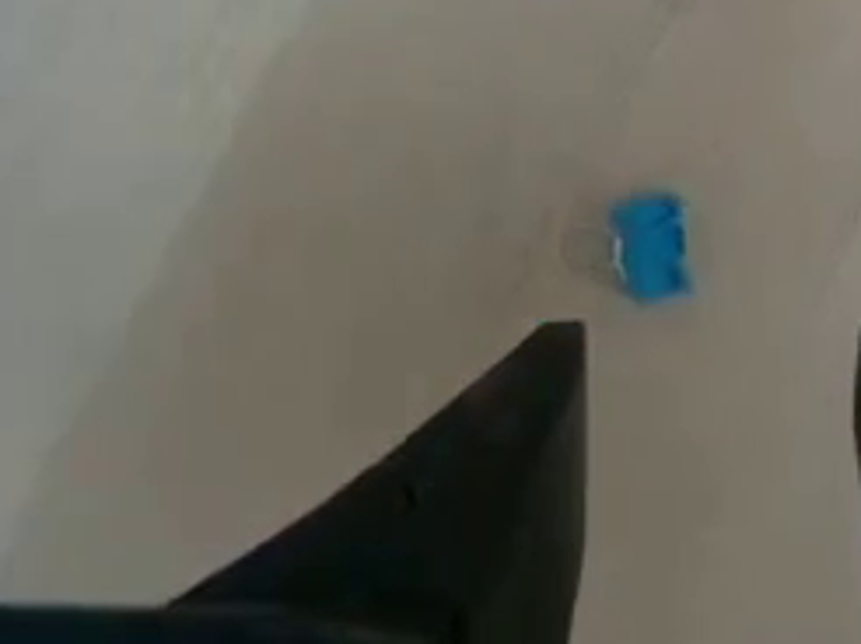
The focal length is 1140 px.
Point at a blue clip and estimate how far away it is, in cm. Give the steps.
Position in the image: (649, 215)
Endpoints: (645, 193), (655, 301)
Apparent size = sqrt((655 - 645)^2 + (301 - 193)^2) = 108 px
Actual size: about 1.7 cm
Distance from the camera = focal length * actual size / apparent size = 1140 * 1.7 / 108 = 17.9 cm
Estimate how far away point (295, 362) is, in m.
0.167
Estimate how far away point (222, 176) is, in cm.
16.4
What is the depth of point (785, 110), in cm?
18.6
